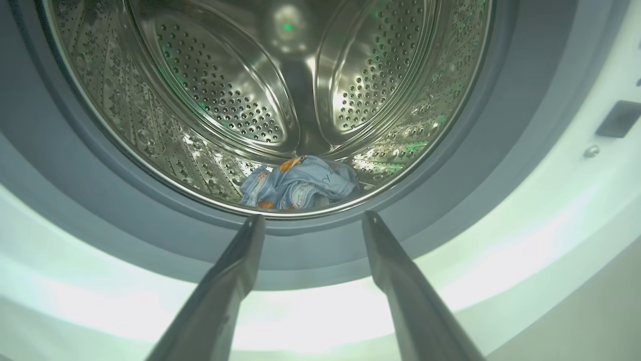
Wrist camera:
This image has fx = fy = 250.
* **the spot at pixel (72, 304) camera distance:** 17.2 centimetres
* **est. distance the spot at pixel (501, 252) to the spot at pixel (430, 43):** 31.9 centimetres
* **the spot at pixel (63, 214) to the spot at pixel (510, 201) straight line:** 27.4 centimetres
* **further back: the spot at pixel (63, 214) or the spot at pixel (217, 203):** the spot at pixel (217, 203)
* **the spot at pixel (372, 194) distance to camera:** 24.4 centimetres
